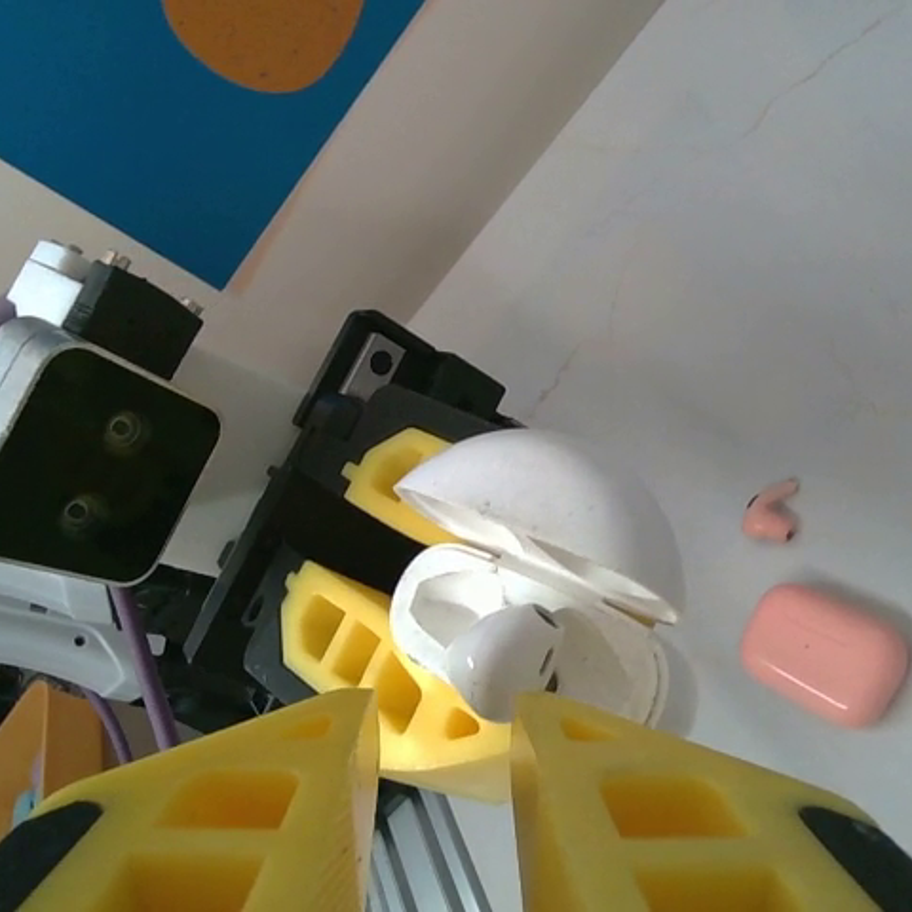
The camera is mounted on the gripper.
1. How far are the gripper fingertips from the shut salmon-pink case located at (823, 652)? A rough figure will do.
~25 cm
2. Suppose you drive the end effector forward by 10 cm. Would you still come up short of the tiny pink earbud?
Yes
3. which way to nudge the arm for the tiny pink earbud, left or right
Right
